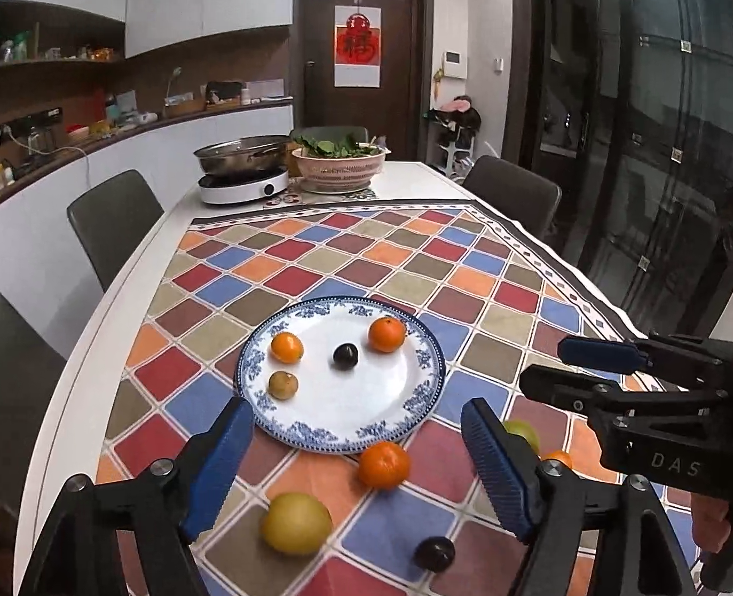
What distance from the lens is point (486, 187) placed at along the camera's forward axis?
89.4 centimetres

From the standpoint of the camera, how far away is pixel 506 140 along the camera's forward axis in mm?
1726

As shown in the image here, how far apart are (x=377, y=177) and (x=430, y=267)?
0.58 meters

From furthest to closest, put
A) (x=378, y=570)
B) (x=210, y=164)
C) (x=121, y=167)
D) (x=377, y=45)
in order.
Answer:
(x=377, y=45) > (x=121, y=167) > (x=210, y=164) > (x=378, y=570)

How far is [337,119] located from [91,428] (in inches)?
94.55

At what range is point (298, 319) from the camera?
0.39 m

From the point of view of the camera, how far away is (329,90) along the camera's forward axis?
2010 millimetres

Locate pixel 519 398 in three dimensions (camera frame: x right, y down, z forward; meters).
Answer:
(0.165, 0.105, 0.313)

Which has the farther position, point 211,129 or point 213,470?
point 211,129

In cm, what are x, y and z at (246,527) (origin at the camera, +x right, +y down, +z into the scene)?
(-9.3, 17.7, 19.7)

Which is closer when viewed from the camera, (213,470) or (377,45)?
(213,470)

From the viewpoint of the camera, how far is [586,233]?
1370 mm

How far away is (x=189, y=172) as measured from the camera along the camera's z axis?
1.67 meters

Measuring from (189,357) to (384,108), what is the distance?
7.833 feet

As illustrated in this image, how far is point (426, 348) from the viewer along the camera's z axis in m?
0.35

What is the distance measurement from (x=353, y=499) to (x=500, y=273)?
0.43 metres

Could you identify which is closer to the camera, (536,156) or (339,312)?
(339,312)

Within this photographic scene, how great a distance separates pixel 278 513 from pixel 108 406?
9.99 inches

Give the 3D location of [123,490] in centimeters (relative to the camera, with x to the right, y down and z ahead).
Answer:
(-6.4, 5.0, 5.7)

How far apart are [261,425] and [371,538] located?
0.447 ft

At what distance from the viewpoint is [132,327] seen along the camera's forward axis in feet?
1.25

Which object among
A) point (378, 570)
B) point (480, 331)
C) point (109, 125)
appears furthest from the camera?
point (109, 125)

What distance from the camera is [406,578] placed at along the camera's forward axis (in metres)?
0.17
